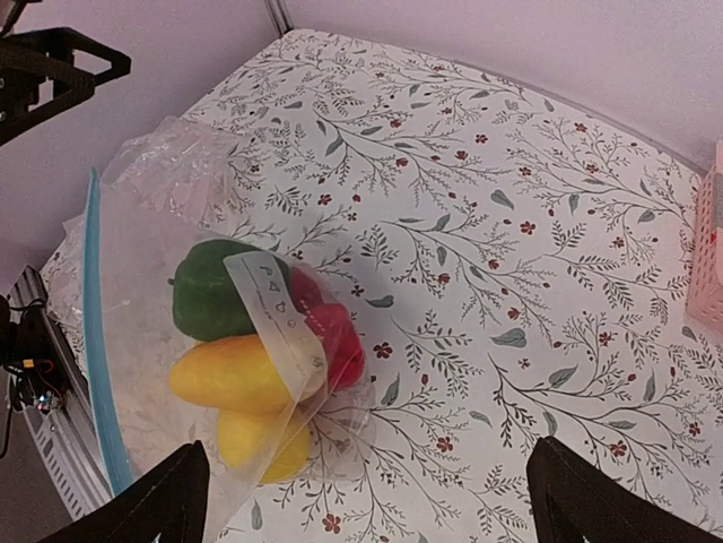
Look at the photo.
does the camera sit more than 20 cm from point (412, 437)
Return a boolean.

True

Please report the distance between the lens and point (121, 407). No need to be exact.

37 cm

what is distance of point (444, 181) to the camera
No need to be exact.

43 cm

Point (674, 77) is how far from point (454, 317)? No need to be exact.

42 cm

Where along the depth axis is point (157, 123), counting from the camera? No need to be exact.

64 cm

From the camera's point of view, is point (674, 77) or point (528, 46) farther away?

Point (528, 46)

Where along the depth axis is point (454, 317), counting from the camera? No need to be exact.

36 cm

